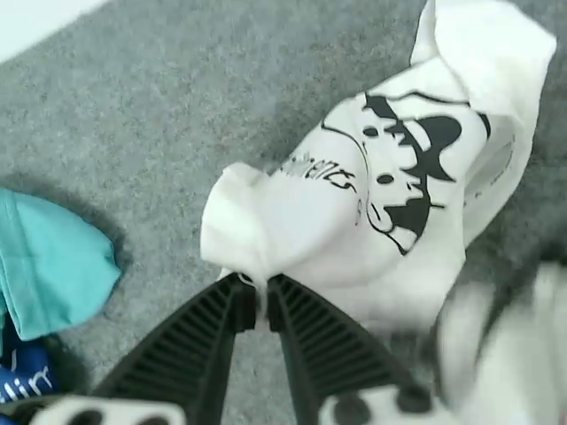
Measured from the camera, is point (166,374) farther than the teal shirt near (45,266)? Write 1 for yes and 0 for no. 0
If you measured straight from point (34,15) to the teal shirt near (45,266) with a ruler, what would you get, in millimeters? About 219 mm apart.
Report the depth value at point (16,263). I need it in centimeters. Point (16,263) sits about 27.9 cm away.
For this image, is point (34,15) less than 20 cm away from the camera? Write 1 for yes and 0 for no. 0
